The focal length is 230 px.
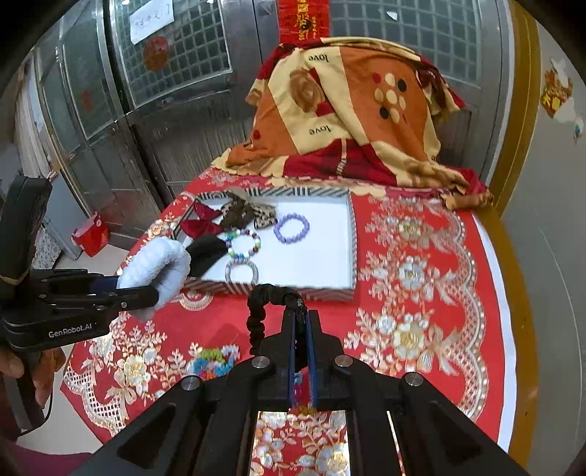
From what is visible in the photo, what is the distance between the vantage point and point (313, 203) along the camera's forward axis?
1.479ft

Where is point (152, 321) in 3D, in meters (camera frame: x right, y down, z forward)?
(-0.235, 0.102, 0.308)

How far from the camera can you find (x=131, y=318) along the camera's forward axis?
1.029ft

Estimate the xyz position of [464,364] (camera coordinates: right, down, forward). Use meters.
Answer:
(0.229, 0.142, 0.217)

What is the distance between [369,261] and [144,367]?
1.290ft

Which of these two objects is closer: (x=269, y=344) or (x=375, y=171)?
(x=269, y=344)

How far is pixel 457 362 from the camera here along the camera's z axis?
222mm

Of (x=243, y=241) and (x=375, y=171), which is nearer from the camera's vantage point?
(x=243, y=241)

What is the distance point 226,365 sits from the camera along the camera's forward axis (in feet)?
0.82

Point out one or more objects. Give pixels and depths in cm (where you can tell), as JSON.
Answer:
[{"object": "striped-rim tray", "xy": [353, 234], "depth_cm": 34.6}, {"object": "folded orange blanket", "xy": [352, 114], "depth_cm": 47.3}, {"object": "black scrunchie", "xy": [271, 300]}]

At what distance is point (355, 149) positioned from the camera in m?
0.52

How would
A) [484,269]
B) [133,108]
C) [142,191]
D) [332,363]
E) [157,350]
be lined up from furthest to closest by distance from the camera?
[142,191] → [133,108] → [484,269] → [157,350] → [332,363]

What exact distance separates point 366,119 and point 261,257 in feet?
1.43

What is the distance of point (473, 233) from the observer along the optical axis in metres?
0.36

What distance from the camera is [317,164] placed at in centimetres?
51.0

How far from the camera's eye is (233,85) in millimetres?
620

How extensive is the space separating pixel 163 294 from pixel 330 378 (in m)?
0.17

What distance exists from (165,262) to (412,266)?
0.34 meters
